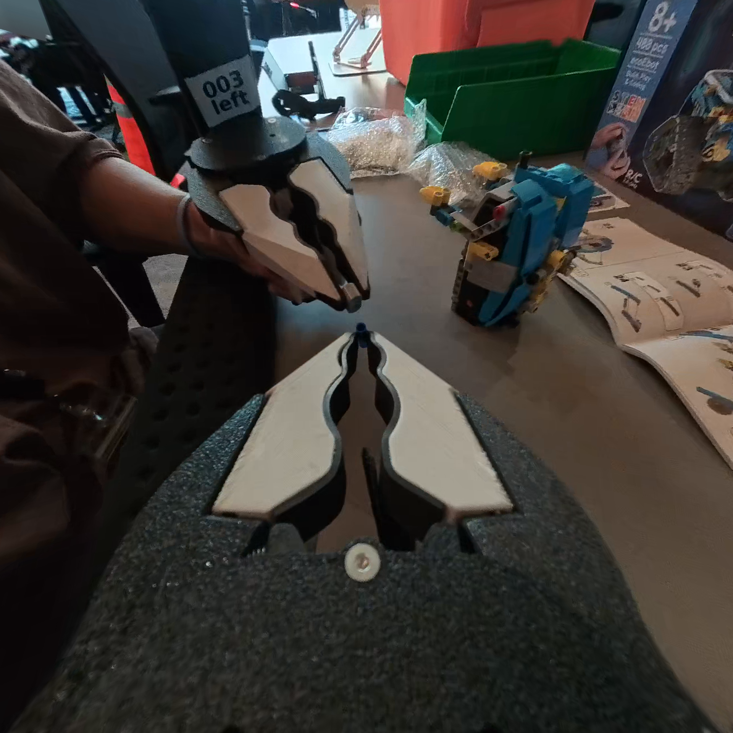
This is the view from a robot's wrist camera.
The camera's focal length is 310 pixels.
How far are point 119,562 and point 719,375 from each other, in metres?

0.349 metres

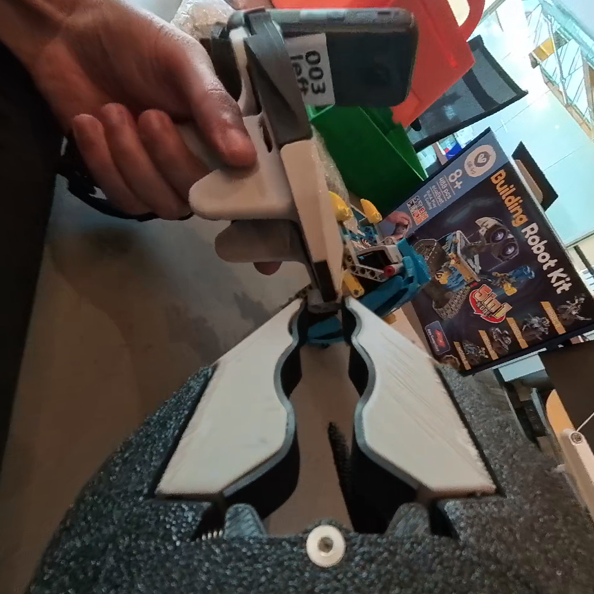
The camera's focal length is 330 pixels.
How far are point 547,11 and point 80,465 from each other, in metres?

6.632 metres

